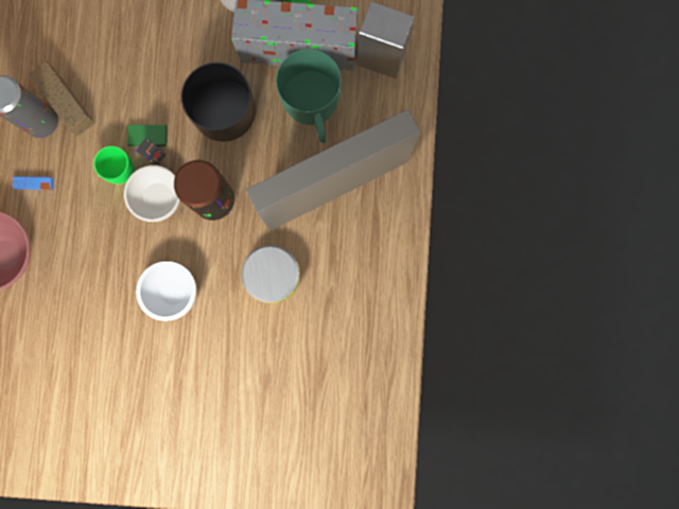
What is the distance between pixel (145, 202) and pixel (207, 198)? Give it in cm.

approximately 17 centimetres

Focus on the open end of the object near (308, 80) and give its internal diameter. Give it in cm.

approximately 9 centimetres

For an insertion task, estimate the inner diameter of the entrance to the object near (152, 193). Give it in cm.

approximately 8 centimetres

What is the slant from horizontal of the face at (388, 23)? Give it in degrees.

approximately 0°

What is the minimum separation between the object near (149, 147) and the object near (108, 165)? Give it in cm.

approximately 2 centimetres

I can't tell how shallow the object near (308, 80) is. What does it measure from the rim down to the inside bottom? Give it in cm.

approximately 7 centimetres

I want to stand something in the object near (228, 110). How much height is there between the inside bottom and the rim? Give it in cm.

approximately 7 centimetres

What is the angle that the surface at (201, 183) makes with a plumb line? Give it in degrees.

approximately 90°

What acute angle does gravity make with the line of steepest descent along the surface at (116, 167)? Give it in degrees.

approximately 90°

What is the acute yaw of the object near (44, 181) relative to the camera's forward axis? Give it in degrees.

approximately 85°

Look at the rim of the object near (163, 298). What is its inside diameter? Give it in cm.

approximately 8 centimetres

